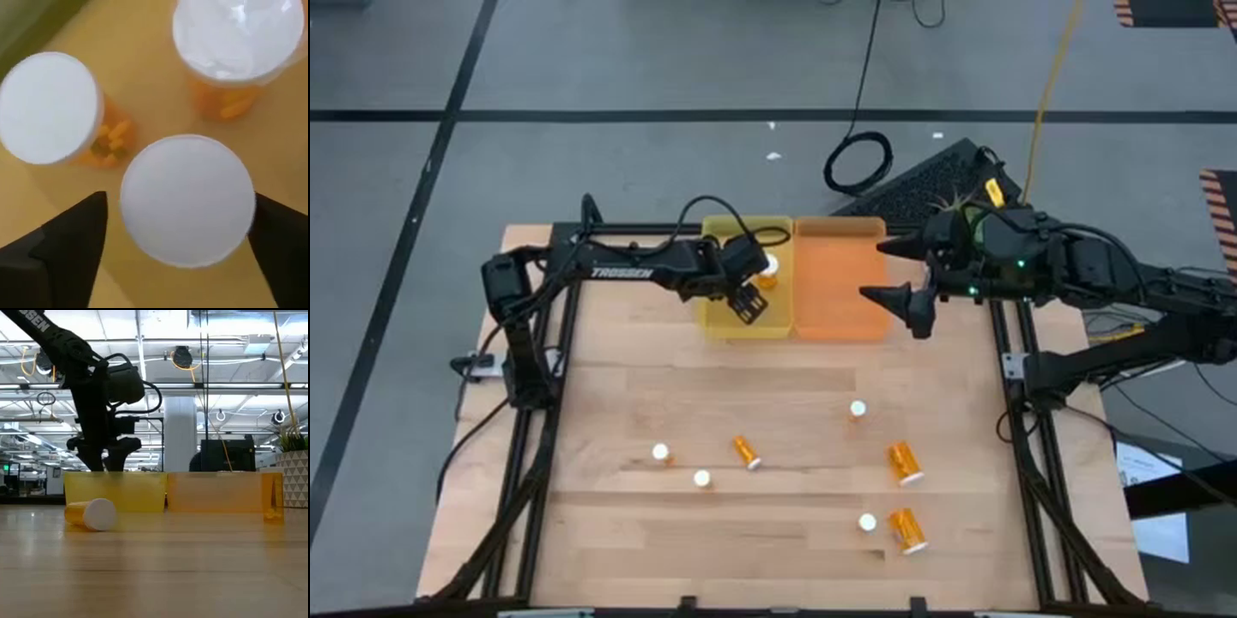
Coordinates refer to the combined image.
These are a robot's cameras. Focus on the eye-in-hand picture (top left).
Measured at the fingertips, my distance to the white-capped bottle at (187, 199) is 1.8 centimeters.
